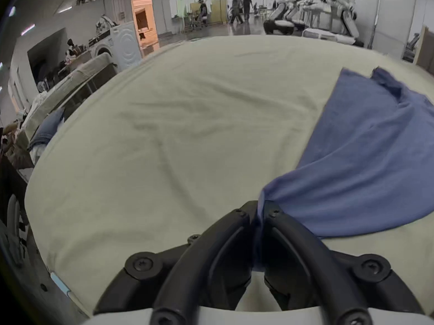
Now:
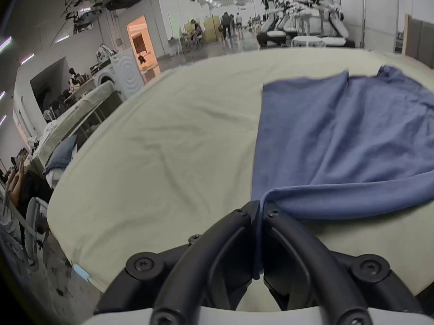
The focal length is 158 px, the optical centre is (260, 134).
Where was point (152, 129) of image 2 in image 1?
[147, 104]
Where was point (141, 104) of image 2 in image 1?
[137, 76]
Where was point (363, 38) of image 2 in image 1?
[371, 42]
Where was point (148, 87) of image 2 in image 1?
[147, 59]
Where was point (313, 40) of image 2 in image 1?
[325, 34]
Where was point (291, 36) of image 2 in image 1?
[299, 28]
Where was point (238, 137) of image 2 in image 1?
[262, 125]
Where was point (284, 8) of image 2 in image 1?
out of view
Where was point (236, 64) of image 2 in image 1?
[247, 44]
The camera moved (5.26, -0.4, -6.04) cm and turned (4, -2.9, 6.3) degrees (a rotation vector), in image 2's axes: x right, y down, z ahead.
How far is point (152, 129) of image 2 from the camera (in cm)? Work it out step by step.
In image 1: (147, 104)
Lens distortion: too large to triangulate
Estimated depth: about 34.8 cm
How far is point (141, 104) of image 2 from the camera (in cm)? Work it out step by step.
In image 1: (137, 76)
Lens distortion: too large to triangulate
Estimated depth: about 51.3 cm
